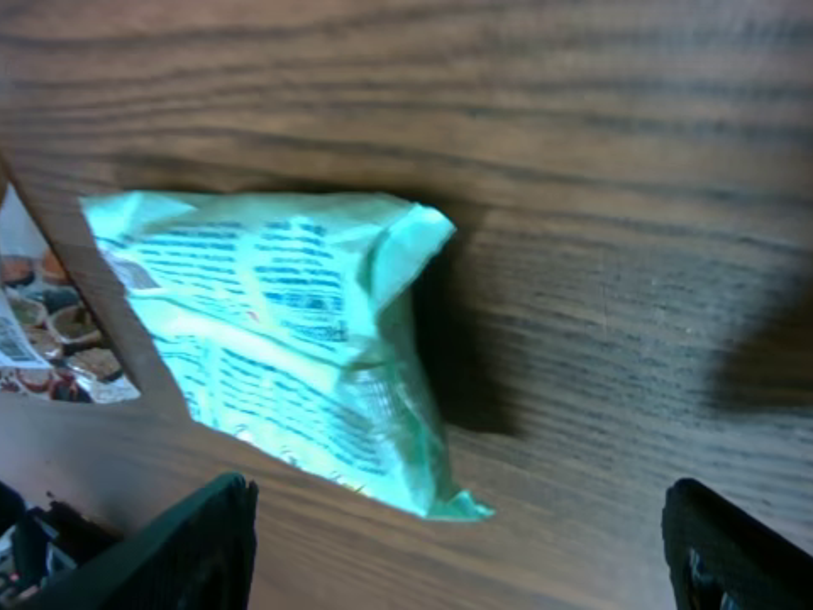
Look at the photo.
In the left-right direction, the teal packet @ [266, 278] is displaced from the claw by 4.1 cm left.
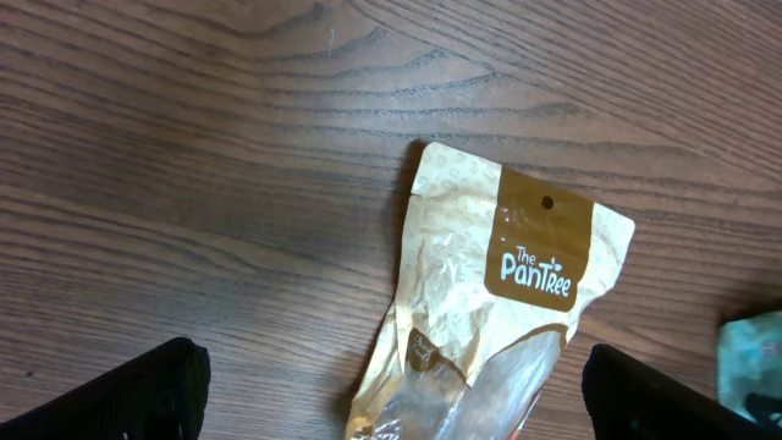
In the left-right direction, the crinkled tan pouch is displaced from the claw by 6.3 cm right.
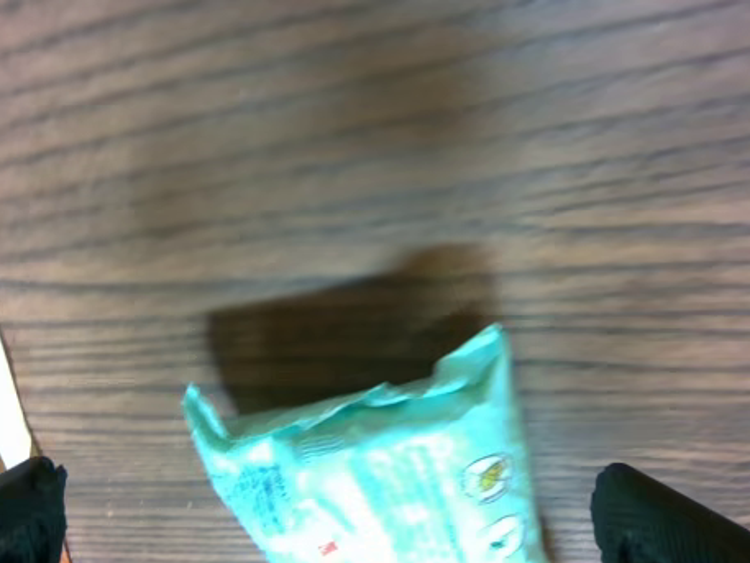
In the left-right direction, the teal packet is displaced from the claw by 0.7 cm right.
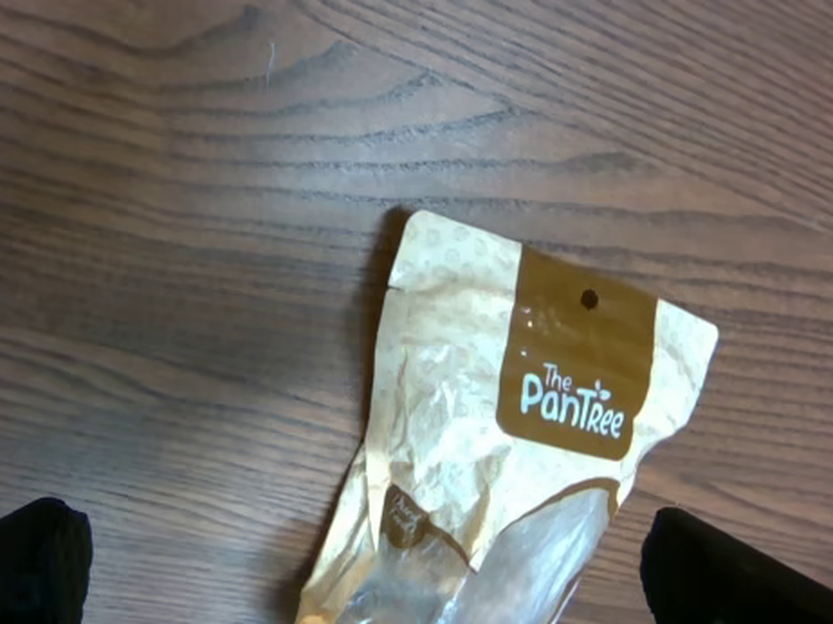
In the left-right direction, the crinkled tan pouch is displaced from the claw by 6.3 cm right.
